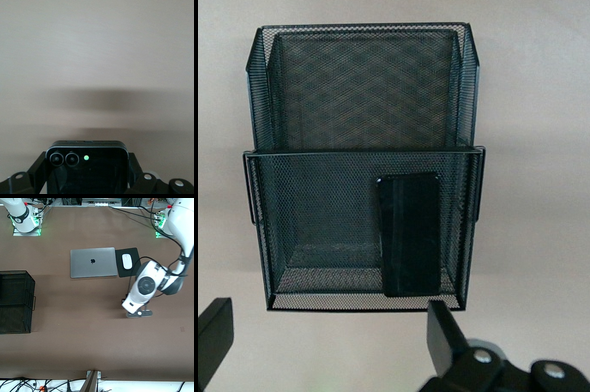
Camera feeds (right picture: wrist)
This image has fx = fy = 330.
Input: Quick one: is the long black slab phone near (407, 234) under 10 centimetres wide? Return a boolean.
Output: true
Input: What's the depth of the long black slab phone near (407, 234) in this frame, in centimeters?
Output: approx. 38.7 centimetres
